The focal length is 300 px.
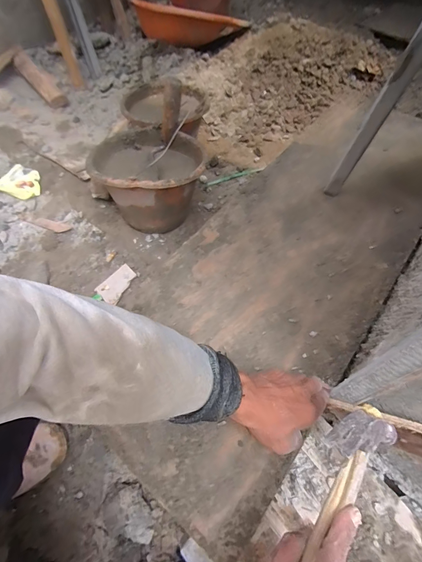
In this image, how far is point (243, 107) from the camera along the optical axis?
3.176 feet

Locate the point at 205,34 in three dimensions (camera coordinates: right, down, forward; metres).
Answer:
(-0.020, -0.884, 1.005)

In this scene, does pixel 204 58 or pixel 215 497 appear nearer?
pixel 215 497

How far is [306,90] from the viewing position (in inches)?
39.68

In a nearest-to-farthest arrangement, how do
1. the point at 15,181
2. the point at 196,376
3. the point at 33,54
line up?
the point at 196,376 → the point at 15,181 → the point at 33,54

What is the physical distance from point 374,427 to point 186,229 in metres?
0.557

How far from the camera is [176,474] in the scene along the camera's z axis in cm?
40.9

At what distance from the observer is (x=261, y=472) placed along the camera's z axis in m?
0.411

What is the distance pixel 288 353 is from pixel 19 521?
51.3 centimetres

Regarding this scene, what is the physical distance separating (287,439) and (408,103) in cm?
119.2

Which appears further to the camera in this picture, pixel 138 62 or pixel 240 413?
pixel 138 62

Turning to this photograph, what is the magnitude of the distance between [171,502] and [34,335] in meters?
0.308

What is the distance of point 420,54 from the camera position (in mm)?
426

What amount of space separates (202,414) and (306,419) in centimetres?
13.1

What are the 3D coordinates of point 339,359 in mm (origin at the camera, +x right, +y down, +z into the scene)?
(207, 124, 491)

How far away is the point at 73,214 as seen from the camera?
0.770 meters

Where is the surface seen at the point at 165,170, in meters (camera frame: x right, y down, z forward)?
(-0.105, -0.255, 0.656)

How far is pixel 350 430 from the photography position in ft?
0.979

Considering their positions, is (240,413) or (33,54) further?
(33,54)

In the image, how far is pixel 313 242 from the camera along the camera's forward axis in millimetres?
602

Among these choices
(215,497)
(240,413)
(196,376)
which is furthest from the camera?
(215,497)

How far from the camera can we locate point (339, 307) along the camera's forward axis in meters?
0.532

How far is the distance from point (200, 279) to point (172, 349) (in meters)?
0.274
